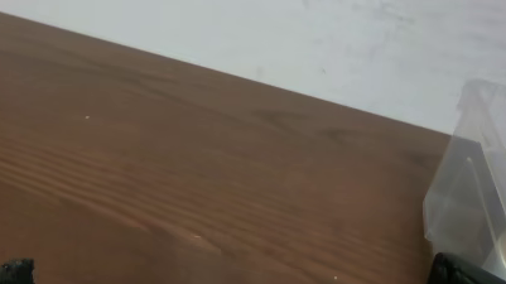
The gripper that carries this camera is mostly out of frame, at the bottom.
### how far is the container at pixel (x=482, y=226) off the gripper centerline, left or right?
Options: left: 17.6 cm | right: 17.6 cm
right: 17.6 cm

### Distance the end effector must still advance to draw even with the container at pixel (x=482, y=226)?
Options: 8.0 cm | 14.9 cm
14.9 cm

